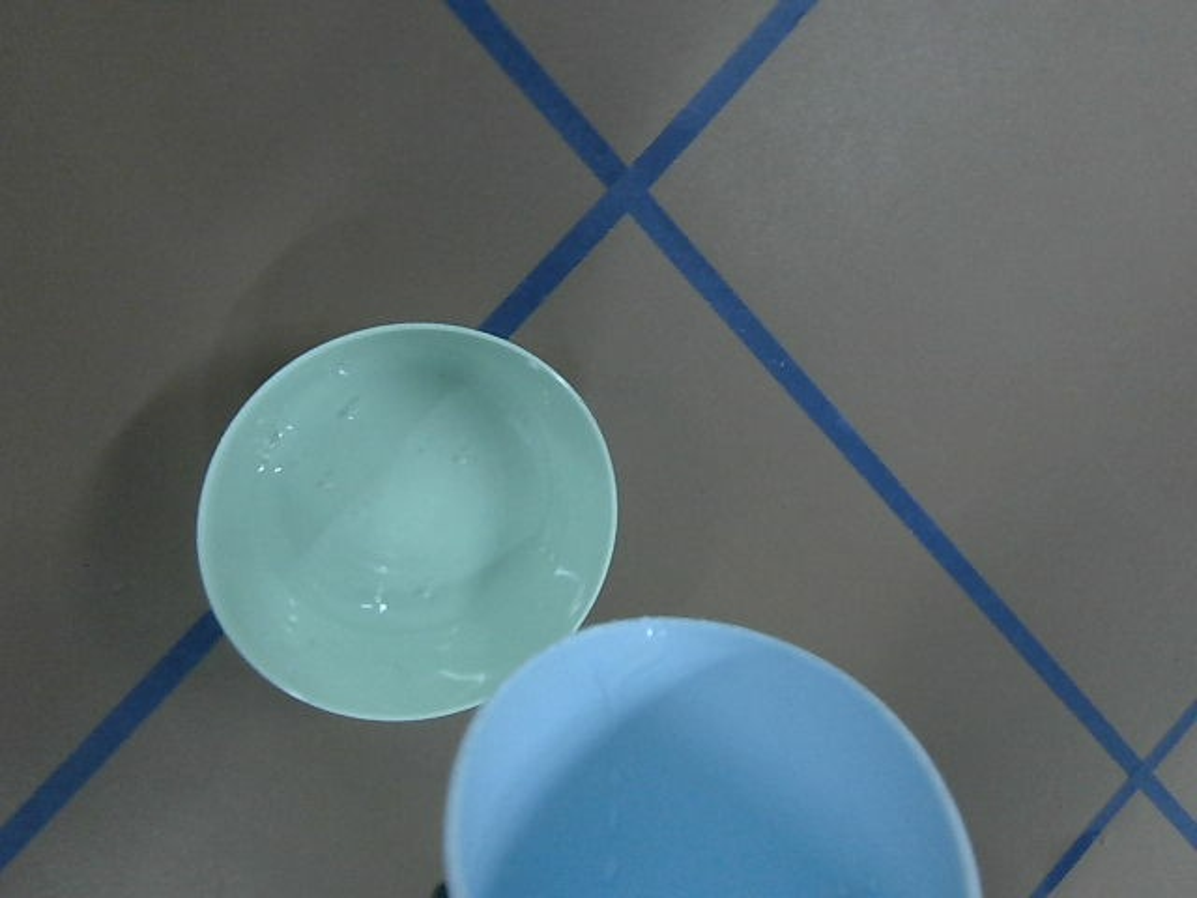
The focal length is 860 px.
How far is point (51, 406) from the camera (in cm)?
25.9
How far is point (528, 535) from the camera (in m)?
0.295
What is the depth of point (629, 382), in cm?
31.1
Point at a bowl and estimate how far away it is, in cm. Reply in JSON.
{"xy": [404, 532], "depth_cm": 29.0}
